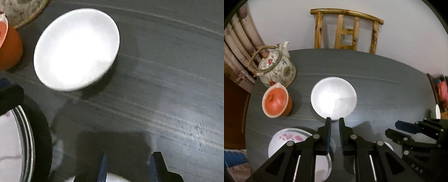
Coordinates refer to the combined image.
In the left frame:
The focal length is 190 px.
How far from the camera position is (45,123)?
249 millimetres

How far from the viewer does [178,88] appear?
219mm

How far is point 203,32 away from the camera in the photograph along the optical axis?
0.760 feet

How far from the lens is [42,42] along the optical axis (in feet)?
0.746

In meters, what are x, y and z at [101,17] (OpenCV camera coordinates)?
(-0.014, -0.086, 0.216)

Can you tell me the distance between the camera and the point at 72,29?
0.237 meters

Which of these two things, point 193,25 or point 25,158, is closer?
point 25,158

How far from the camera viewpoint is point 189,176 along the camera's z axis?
0.186 meters

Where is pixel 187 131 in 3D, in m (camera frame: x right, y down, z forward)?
(0.084, 0.045, 0.202)

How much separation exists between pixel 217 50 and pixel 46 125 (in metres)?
0.245

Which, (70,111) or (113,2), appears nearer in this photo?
(70,111)

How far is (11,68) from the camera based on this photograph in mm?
295

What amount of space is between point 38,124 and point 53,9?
7.71 inches

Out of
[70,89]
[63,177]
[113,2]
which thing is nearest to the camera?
[70,89]

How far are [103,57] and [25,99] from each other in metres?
0.137

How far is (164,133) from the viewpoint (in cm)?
20.8

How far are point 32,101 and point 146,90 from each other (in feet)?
0.533

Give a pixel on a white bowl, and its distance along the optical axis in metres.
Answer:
(77,49), 0.245 metres
